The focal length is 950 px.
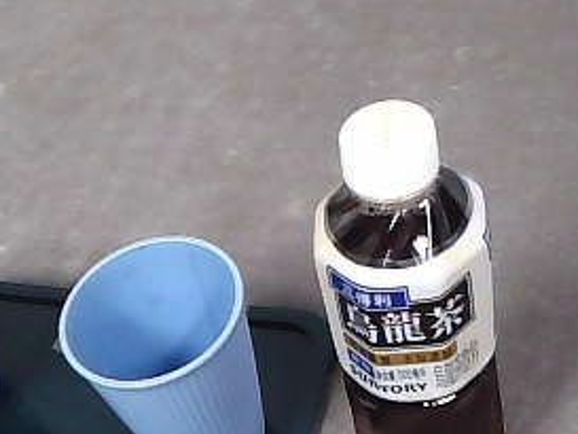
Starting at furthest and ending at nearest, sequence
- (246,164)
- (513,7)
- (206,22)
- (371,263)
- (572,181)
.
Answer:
1. (206,22)
2. (513,7)
3. (246,164)
4. (572,181)
5. (371,263)

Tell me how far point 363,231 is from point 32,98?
1.480 feet

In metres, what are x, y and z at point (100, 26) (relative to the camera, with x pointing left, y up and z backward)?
(0.148, 0.150, -0.755)

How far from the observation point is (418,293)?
323mm

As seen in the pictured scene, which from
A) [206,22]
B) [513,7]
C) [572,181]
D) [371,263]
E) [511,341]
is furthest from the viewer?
[206,22]

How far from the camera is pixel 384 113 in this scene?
1.035 ft

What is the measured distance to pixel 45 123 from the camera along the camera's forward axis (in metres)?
0.686

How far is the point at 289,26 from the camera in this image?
710mm

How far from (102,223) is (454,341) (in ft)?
1.049

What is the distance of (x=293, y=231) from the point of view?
1.874 ft

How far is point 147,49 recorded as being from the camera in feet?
2.375

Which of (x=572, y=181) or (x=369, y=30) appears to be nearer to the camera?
(x=572, y=181)

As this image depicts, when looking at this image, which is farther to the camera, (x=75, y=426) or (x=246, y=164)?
(x=246, y=164)

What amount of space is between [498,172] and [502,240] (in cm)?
5.2

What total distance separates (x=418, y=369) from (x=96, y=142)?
375 millimetres

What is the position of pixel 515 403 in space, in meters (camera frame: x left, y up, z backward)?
(-0.109, -0.091, -0.469)

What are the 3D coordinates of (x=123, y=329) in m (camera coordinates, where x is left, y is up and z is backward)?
(0.079, -0.053, -0.448)

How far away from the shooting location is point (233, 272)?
1.343 ft

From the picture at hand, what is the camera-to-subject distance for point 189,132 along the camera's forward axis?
65.2 cm

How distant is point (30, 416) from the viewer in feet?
1.657

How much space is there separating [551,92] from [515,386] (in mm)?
216

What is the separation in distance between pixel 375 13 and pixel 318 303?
0.260 meters

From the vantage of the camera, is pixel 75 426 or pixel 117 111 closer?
pixel 75 426
